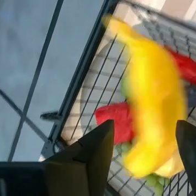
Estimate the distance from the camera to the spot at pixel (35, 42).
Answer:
1995 millimetres
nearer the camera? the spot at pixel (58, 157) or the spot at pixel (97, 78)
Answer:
the spot at pixel (58, 157)
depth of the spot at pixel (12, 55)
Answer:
2281 millimetres
